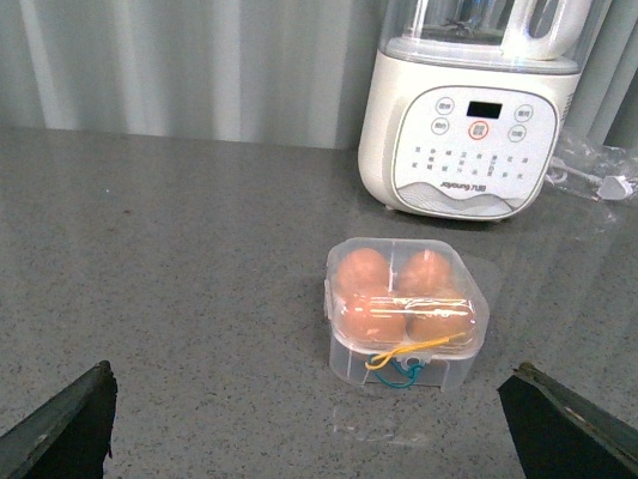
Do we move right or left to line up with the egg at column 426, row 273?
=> Right.
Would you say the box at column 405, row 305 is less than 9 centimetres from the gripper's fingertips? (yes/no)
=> No.
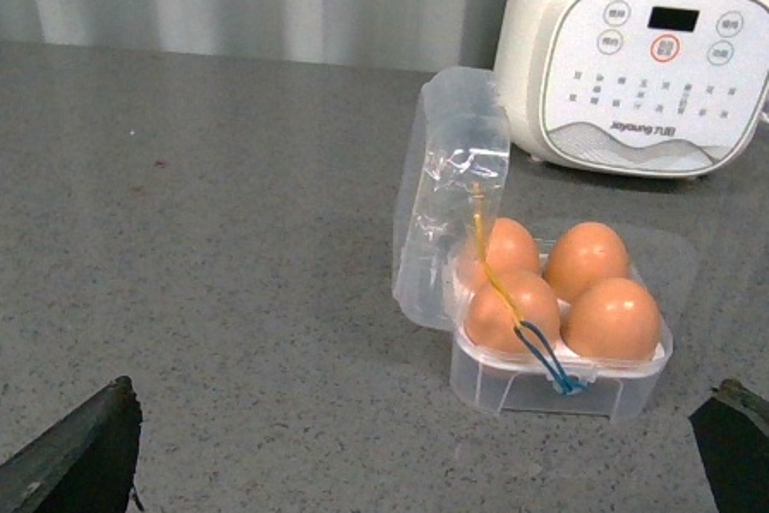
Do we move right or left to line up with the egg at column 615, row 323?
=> Right.
